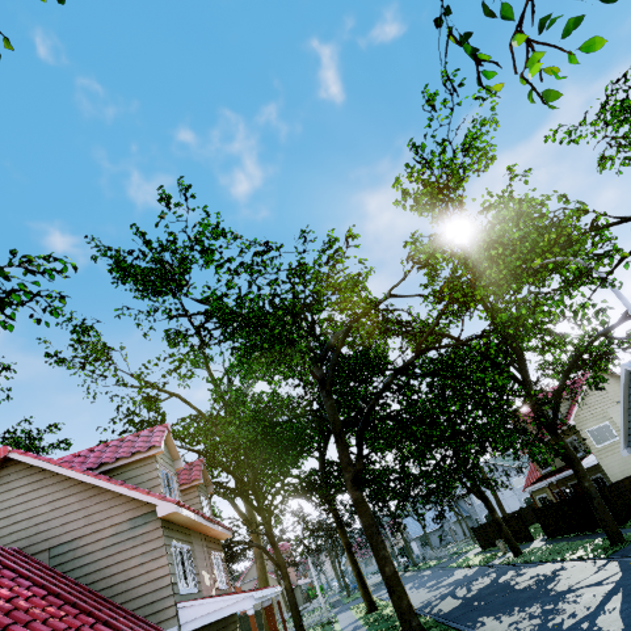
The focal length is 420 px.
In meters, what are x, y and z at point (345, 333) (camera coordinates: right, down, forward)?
(1.60, 1.10, 22.08)

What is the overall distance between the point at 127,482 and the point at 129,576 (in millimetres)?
2700

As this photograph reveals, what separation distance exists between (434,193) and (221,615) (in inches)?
576

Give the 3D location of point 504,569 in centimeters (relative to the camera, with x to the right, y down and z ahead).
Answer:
(1132, 1533, 2371)

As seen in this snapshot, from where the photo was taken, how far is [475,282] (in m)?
16.0

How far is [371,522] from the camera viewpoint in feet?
56.7

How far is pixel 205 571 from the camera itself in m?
14.1

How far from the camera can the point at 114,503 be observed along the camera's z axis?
1176 cm

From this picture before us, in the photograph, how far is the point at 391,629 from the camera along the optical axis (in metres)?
19.3

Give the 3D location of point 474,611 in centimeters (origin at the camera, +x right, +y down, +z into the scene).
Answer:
(665, 1247, 1644)

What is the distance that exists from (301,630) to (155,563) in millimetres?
12837

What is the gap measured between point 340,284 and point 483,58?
1405 cm

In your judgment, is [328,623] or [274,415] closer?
[274,415]

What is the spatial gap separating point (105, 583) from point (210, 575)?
16.2ft

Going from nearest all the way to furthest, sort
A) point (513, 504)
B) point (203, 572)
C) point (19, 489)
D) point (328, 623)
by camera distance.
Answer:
1. point (19, 489)
2. point (203, 572)
3. point (328, 623)
4. point (513, 504)

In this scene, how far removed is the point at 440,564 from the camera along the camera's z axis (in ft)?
144

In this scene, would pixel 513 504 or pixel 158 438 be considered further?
pixel 513 504

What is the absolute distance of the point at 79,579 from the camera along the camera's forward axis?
10.7 meters

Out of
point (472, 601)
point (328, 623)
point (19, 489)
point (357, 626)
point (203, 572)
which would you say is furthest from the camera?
point (328, 623)

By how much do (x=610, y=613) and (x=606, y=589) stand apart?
102 inches

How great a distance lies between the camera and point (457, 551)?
5010cm

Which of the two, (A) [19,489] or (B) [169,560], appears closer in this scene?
(B) [169,560]

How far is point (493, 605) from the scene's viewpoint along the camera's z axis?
1619cm
